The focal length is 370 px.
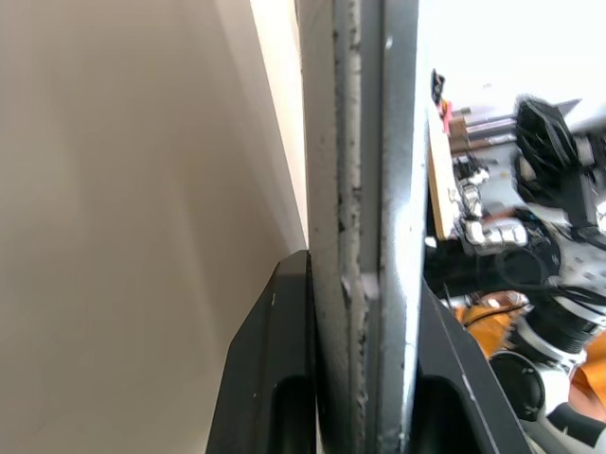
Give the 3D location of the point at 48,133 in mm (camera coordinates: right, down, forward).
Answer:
(-68, -25, 99)

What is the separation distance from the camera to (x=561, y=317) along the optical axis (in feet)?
1.22

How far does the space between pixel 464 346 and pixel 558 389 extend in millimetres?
424

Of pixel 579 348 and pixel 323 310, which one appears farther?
pixel 579 348

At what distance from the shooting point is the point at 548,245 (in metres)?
0.34

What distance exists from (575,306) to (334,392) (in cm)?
40.2

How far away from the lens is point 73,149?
0.339ft

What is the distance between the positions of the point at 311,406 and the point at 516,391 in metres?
0.42

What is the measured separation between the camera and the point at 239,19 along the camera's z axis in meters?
0.18

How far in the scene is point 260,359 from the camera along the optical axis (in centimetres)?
6.2

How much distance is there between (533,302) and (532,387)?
87 millimetres

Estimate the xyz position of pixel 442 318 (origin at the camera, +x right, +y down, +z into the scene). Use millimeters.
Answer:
(26, 17, 70)

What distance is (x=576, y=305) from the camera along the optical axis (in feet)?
1.19

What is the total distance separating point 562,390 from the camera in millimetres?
387

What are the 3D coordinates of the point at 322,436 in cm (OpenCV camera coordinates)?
(0.4, 3.9, 6.8)

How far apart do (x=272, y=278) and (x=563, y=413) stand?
1.480 ft

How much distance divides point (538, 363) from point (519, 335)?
0.03 metres

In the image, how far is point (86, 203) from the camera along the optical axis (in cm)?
10.3

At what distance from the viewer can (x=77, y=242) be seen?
0.324 feet

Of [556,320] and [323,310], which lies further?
[556,320]
